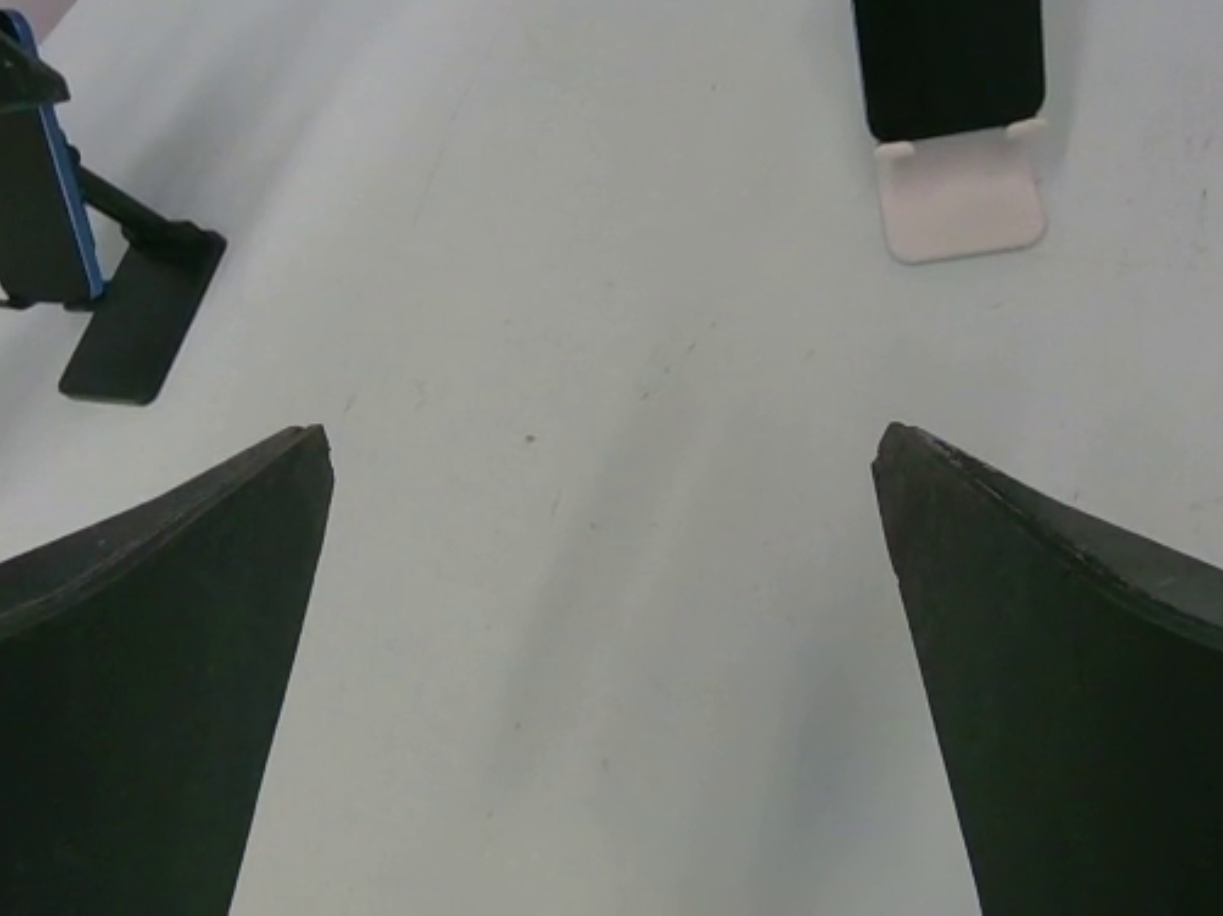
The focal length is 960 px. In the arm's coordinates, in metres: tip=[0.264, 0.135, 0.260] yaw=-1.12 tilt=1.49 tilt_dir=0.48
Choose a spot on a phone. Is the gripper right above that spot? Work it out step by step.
Phone: at (40, 188)
Where the gripper would land: (814, 746)
Gap right in the picture ≈ -0.340 m
Gap up in the picture ≈ 0.259 m
Picture right, in the arm's axes = (cos(yaw), sin(yaw)) = (cos(-1.12), sin(-1.12)) = (0.436, -0.900)
Picture up, in the arm's axes = (-sin(yaw), cos(yaw)) = (0.900, 0.436)
Move = gap right × picture right + gap up × picture up = -0.340 × (0.436, -0.900) + 0.259 × (0.900, 0.436) = (0.085, 0.419) m
Goal = tip + move = (0.264, 0.135) + (0.085, 0.419) = (0.349, 0.554) m
Length of the move = √(0.085² + 0.419²) = 0.428 m
Lined up (within 0.02 m)? 0.428 ≥ 0.02, so no
